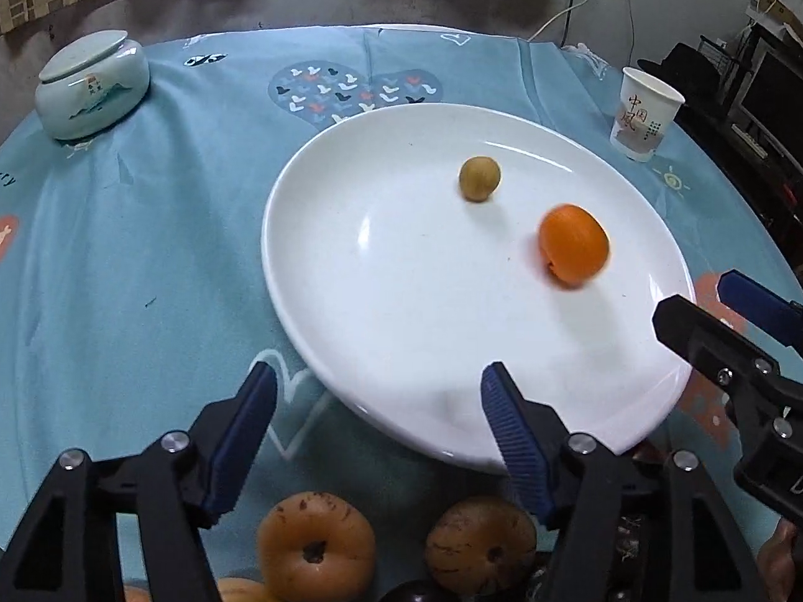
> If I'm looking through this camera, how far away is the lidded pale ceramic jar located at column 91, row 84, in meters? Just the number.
0.25
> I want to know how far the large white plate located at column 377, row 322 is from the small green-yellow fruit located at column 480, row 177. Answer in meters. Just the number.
0.12
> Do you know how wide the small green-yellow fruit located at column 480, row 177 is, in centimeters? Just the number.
3
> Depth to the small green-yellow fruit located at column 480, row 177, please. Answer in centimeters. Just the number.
23
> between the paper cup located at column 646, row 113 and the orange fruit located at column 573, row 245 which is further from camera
paper cup
